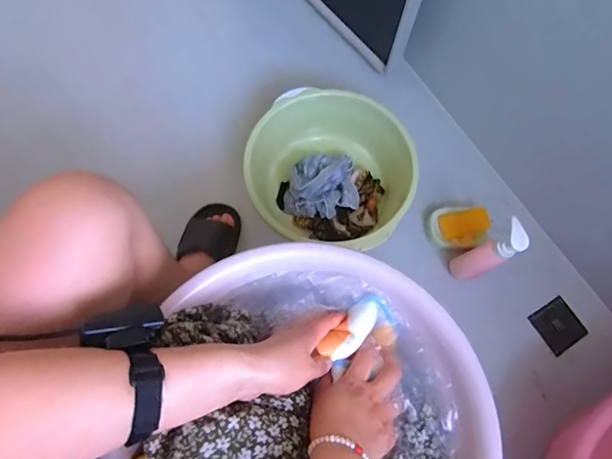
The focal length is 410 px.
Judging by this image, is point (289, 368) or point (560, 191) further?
point (560, 191)

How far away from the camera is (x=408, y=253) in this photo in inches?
42.96

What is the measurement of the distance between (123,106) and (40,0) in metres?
0.343

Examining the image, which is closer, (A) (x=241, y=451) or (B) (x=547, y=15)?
(A) (x=241, y=451)

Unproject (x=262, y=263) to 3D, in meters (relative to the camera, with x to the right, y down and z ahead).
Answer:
(-0.052, 0.040, 0.488)

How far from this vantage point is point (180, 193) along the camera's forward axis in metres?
0.935

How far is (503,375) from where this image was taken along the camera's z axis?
2.895 feet

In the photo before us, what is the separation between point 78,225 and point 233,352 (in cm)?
18.3

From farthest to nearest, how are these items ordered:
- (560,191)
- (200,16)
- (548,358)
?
1. (200,16)
2. (560,191)
3. (548,358)

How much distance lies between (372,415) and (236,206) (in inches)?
32.84

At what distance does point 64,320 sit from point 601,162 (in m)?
1.032

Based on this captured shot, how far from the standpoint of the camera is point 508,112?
98.7 centimetres

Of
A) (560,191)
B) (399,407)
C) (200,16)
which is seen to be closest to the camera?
(399,407)

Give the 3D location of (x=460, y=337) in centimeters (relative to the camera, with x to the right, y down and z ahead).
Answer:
(17.5, 12.3, 46.7)

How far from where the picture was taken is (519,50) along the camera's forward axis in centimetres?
92.2

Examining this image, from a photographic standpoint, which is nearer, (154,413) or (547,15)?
(154,413)

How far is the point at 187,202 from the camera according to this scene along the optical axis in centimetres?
94.3

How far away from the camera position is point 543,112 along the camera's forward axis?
0.950 meters

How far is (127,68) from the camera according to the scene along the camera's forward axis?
1.313m

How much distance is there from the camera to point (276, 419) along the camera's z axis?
0.418 meters

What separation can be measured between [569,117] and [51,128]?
1438 mm

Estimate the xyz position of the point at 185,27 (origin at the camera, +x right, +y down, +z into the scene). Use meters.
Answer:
(-0.374, -0.626, 1.283)

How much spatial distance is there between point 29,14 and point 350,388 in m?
1.355
